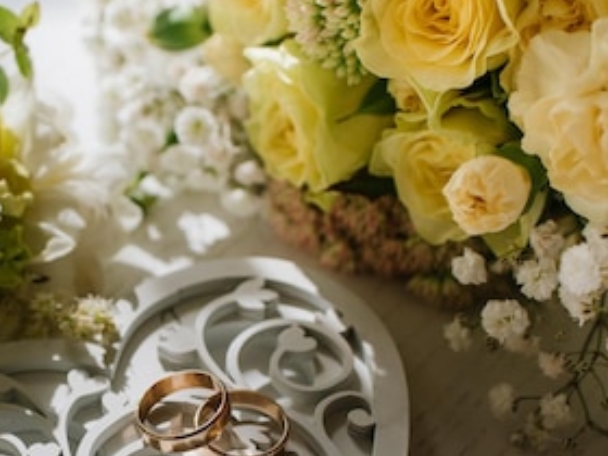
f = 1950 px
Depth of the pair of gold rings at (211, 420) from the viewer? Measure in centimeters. That's 46.0 cm.
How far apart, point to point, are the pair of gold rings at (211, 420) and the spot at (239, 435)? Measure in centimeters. Somewhere around 1.3 cm.
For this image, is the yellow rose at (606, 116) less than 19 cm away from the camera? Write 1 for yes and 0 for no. 0
